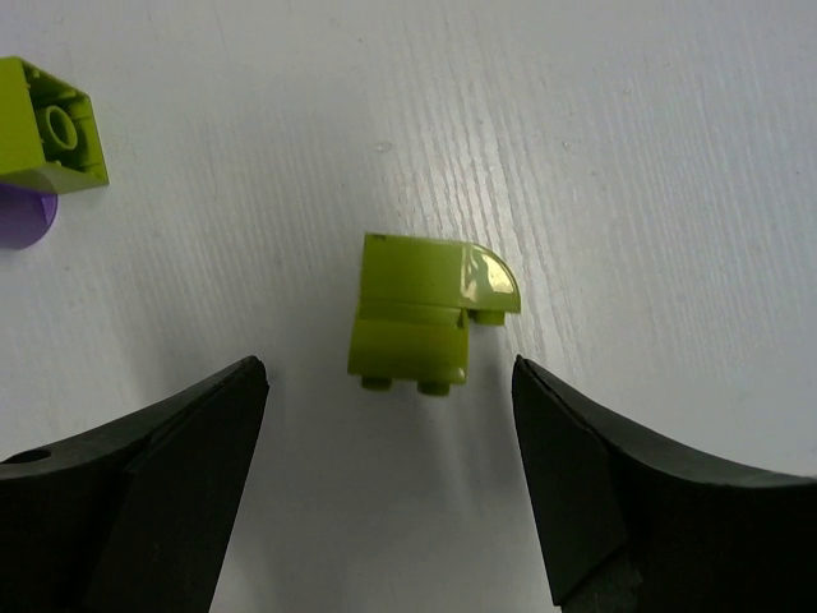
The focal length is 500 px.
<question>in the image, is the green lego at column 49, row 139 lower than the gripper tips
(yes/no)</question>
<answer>No.</answer>
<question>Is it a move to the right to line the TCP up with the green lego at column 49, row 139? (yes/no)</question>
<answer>no</answer>
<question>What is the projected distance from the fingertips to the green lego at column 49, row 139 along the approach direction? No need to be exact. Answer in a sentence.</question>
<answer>Measured along the approach axis, the fingertips are short of the green lego at column 49, row 139 by 0.05 m.</answer>
